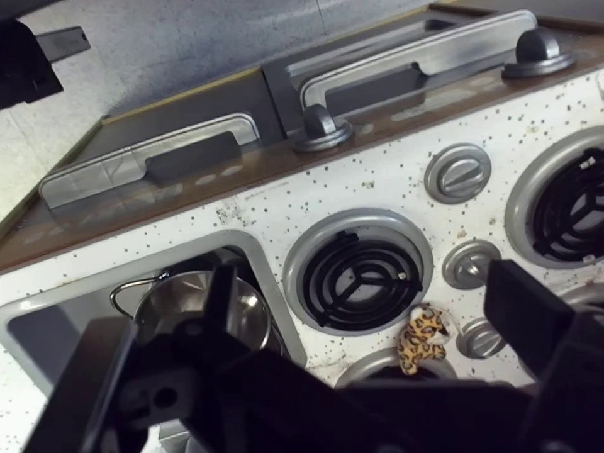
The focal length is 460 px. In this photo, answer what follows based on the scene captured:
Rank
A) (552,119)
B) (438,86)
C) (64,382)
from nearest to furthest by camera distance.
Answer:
1. (64,382)
2. (552,119)
3. (438,86)

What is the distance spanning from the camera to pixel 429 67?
0.485 metres

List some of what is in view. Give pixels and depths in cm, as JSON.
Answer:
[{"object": "toy", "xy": [421, 340], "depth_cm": 42.5}, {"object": "pot", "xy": [170, 308], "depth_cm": 42.6}]

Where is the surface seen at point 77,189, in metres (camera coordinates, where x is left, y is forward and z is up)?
(0.231, 0.467, 0.038)

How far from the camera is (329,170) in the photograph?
14.33 inches

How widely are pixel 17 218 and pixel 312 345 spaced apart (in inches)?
13.10

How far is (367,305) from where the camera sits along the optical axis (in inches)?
16.56

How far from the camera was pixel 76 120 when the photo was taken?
86.0cm

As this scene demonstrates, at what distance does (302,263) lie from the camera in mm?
393

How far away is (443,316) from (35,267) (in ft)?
1.206

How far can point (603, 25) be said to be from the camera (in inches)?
16.23

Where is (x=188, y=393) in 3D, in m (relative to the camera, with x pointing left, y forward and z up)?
(0.028, 0.112, -0.041)

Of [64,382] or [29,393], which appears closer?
[64,382]

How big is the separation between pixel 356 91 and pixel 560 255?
0.253 metres

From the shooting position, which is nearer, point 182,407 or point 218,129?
point 182,407

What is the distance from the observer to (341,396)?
0.281ft

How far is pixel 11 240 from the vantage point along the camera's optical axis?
0.425 meters

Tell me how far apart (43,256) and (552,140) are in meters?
0.422
